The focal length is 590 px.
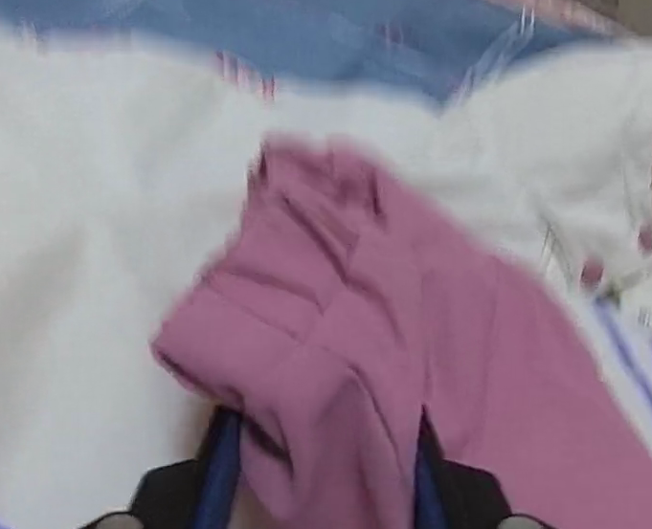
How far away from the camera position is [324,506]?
111mm

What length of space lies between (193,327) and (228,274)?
1.7cm

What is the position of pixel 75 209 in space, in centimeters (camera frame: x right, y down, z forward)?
(-9.4, -2.1, 20.7)

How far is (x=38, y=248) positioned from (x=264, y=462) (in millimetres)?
126

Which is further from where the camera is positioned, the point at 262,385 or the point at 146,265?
the point at 146,265

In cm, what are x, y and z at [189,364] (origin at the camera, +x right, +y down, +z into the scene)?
(-2.7, 2.0, 11.3)

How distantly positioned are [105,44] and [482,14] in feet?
1.48

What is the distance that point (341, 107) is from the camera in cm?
30.8

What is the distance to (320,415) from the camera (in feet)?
0.36

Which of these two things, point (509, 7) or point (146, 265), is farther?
point (509, 7)

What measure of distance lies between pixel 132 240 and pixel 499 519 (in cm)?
16.6

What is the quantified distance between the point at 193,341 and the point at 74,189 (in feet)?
0.43

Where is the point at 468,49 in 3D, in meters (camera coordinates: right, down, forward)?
(0.128, -0.192, 0.492)

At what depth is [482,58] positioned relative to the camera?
48.4 centimetres

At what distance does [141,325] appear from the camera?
0.19m

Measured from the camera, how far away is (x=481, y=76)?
449 mm

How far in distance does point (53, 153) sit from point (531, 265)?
23.3cm

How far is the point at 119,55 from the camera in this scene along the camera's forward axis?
28.3 cm

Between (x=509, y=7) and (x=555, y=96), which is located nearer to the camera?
(x=555, y=96)

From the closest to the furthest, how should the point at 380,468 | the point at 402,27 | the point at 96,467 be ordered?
the point at 380,468 → the point at 96,467 → the point at 402,27

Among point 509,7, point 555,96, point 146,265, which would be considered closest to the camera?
point 146,265

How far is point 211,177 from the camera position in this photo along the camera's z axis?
0.811ft

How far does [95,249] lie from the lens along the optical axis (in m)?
0.20
